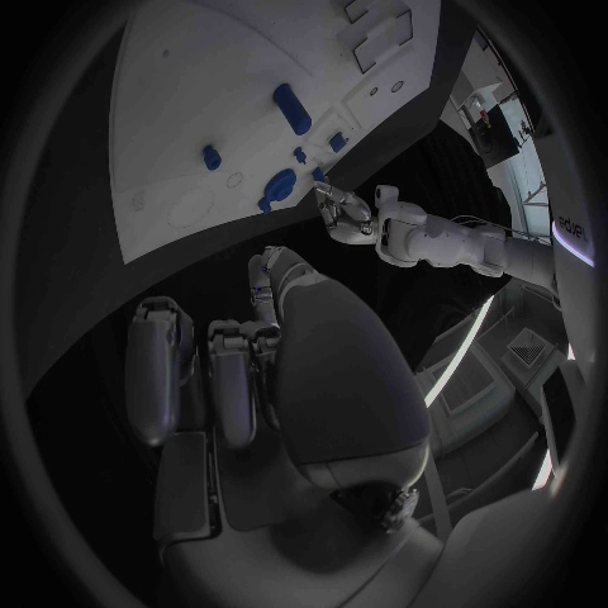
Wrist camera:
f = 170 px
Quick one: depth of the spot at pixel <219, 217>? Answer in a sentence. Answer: The depth of the spot at pixel <219, 217> is 0.241 meters.
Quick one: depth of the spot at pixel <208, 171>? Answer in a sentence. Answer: The depth of the spot at pixel <208, 171> is 0.130 meters.
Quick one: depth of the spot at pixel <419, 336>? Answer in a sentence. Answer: The depth of the spot at pixel <419, 336> is 1.022 meters.
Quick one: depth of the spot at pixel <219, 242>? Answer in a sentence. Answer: The depth of the spot at pixel <219, 242> is 0.330 meters.
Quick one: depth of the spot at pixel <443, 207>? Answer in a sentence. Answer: The depth of the spot at pixel <443, 207> is 0.922 meters.
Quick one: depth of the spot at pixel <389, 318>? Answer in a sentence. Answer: The depth of the spot at pixel <389, 318> is 1.002 meters.
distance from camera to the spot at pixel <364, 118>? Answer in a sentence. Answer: The range from the camera to the spot at pixel <364, 118> is 0.204 meters.
